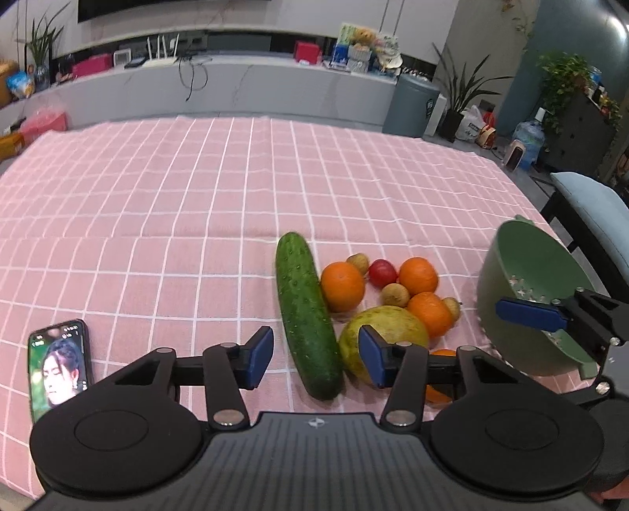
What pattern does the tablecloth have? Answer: It has a grid of white lines on a pink background.
Which would the camera see as farther away: the small red fruit at column 381, row 272 or the large yellow-green fruit at column 396, row 330? Answer: small red fruit
Need depth of the colander at column 538, row 265 from the camera. (Unit: inches) Just the number. Answer: 12.2
Estimate depth: the surface at column 186, row 252. (Unit: inches) Just the number. Answer: 10.8
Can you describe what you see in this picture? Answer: I see a cucumber and an assortment of round produce on a covered table, with a phone on the left, a green colander on the right, and black gripper parts in the foreground.
I'm checking: the cucumber at column 305, row 315 further than 20 in from the camera? Yes or no? Answer: no
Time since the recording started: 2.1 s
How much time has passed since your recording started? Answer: 2.1 s
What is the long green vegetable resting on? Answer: A cloth-covered table
